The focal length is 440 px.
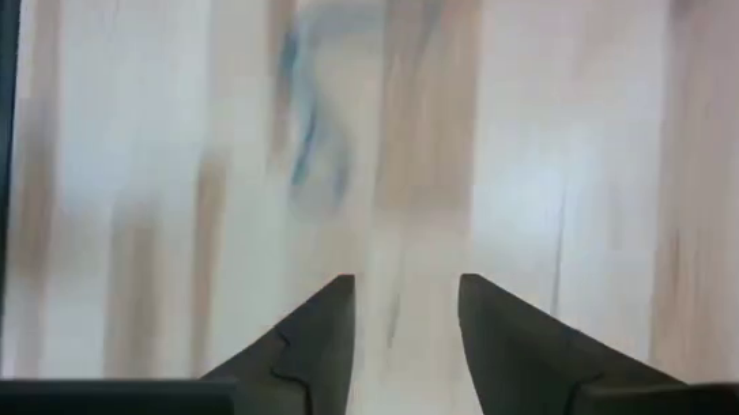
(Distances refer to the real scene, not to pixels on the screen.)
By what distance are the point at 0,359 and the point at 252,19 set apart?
0.700ft

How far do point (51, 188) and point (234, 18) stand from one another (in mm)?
127

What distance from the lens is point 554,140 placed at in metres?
0.210

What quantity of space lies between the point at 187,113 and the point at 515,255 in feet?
0.572

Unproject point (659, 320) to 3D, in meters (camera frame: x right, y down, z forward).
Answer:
(0.136, 0.053, 0.205)

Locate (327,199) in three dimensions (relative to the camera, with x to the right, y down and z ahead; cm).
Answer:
(-2.0, -0.4, 21.4)

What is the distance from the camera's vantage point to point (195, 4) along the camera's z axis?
0.221 meters

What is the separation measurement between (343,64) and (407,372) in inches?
5.96

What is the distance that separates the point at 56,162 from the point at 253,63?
0.113 meters

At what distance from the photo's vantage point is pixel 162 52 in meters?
0.221

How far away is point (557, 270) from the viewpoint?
208 mm

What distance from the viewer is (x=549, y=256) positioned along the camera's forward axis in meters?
0.208

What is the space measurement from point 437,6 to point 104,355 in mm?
238

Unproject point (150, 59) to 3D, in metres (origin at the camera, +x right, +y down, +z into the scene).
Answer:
(-0.110, -0.074, 0.221)

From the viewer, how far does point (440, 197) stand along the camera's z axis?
0.695 ft

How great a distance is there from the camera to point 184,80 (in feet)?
0.721

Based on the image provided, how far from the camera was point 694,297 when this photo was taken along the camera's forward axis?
0.671ft

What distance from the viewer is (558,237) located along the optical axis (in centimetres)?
20.8
